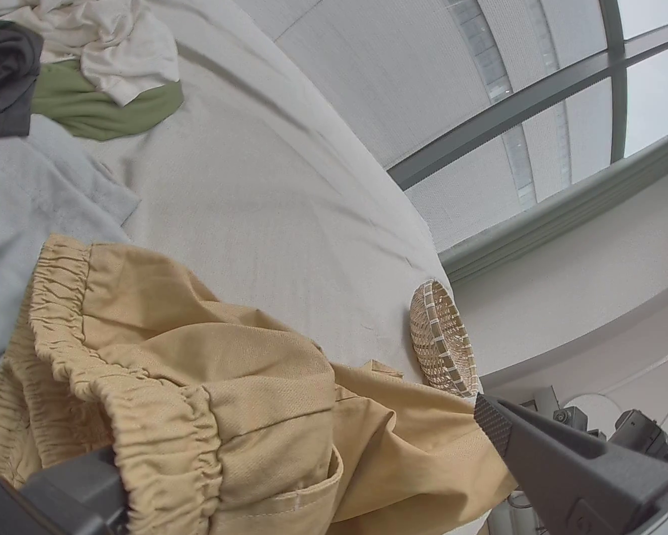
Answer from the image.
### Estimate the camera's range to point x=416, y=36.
34.5 in.

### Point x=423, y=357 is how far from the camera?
18.1 in.

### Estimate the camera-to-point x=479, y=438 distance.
6.3 in.

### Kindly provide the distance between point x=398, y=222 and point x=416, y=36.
34.0 in.

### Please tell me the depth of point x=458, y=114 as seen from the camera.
46.2 in.

